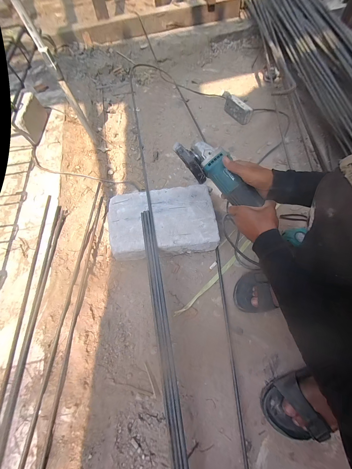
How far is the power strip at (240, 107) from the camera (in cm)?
81.9
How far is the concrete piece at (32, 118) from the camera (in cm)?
77.2
